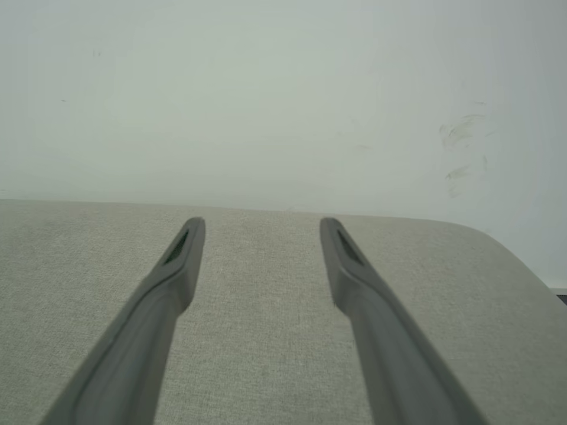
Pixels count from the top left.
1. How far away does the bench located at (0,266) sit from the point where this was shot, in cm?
32.3 cm
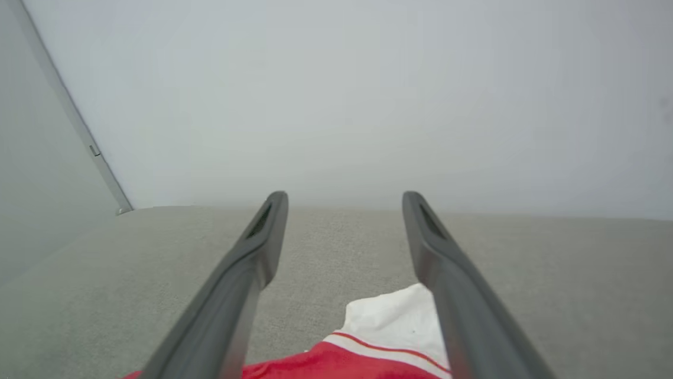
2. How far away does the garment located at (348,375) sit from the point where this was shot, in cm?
20.7 cm
